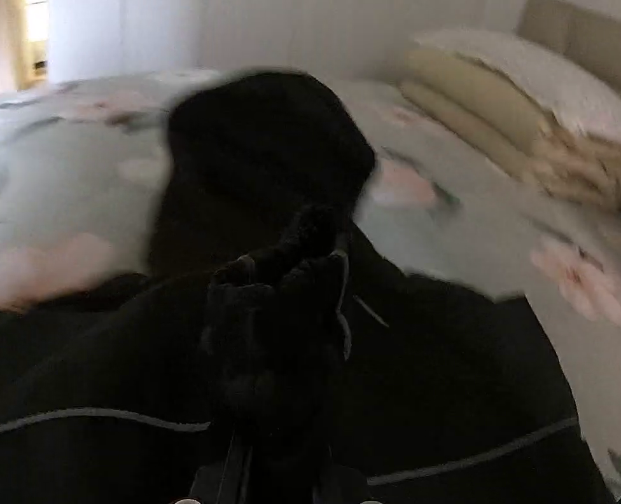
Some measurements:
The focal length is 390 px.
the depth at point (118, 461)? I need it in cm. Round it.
~15 cm.
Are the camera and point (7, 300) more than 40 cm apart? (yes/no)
No.
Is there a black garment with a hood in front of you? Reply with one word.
Yes
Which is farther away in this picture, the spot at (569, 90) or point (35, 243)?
The spot at (569, 90).
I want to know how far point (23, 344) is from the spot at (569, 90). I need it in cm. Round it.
~101 cm.
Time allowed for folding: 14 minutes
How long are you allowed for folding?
14 minutes
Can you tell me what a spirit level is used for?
A spirit level is used to check whether a surface is perfectly horizontal or vertical.
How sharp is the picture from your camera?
The picture is rather soft and blurry.
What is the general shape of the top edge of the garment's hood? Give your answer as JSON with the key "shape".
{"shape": "rounded"}
